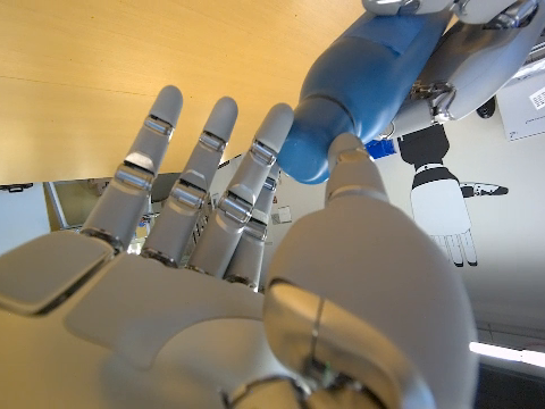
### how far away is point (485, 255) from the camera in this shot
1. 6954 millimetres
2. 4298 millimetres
2

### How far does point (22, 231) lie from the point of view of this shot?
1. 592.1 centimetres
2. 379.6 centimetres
2

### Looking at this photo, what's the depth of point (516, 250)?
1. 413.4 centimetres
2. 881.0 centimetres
1

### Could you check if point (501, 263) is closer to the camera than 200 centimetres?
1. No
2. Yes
1

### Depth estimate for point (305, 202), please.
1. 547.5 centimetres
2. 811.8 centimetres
1

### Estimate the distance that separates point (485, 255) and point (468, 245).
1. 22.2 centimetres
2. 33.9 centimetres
1

